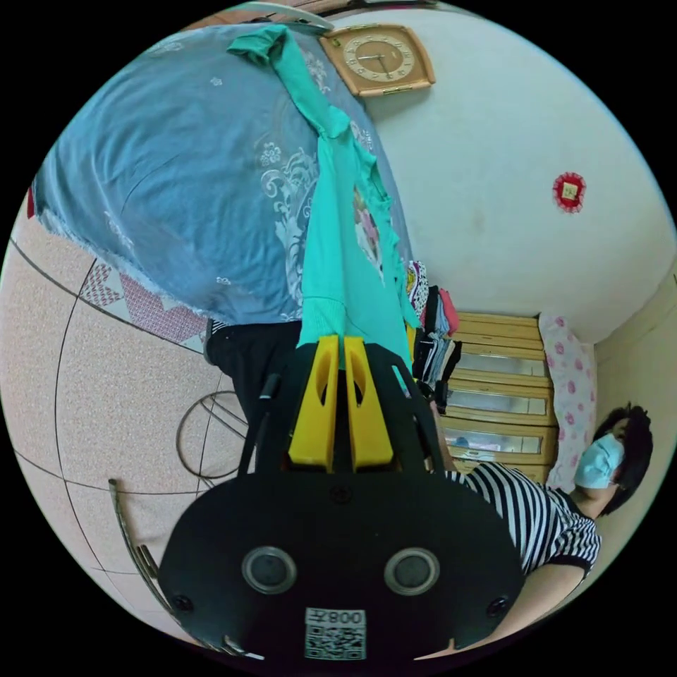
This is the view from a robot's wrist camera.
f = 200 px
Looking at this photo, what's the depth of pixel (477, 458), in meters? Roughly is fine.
Around 1.86 meters.
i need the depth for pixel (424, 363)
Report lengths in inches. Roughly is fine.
It's about 72 inches away.
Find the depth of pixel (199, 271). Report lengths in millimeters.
It's about 371 millimeters away.
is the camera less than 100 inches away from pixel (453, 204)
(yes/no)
yes
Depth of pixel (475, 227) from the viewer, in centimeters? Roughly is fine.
Maybe 128 centimeters.
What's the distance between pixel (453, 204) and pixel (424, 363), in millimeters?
Roughly 1435 millimeters.
